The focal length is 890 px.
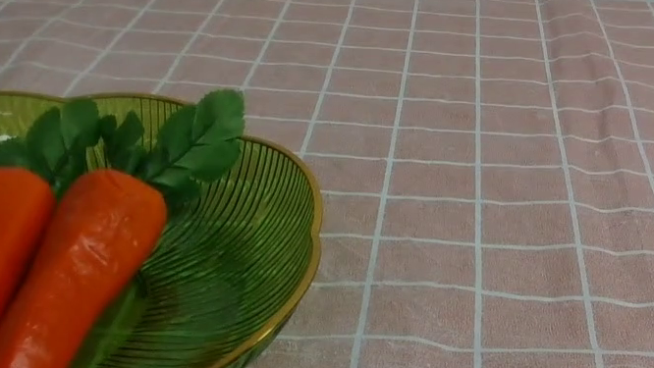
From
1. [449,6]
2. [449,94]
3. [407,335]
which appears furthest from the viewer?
[449,6]

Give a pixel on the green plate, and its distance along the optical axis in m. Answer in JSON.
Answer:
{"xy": [245, 246], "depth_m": 0.405}

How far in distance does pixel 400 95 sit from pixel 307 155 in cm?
9.6

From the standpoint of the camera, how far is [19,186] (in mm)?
371

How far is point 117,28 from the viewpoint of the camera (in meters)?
0.635

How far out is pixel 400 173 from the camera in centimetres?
47.6

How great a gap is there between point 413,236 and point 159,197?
11.8 cm

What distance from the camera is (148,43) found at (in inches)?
24.25

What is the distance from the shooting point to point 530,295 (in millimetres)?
382

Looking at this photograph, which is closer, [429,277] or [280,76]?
[429,277]

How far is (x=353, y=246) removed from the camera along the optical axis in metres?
0.415

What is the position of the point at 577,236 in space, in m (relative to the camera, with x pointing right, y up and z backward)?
(0.121, -0.025, -0.422)

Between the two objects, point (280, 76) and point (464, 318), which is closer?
point (464, 318)

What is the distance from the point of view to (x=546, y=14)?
68.8 cm

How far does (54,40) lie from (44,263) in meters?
0.306

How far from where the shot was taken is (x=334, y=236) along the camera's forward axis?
42.2 centimetres

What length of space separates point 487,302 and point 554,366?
0.155ft

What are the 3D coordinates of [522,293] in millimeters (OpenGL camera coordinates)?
(85, -48, -382)
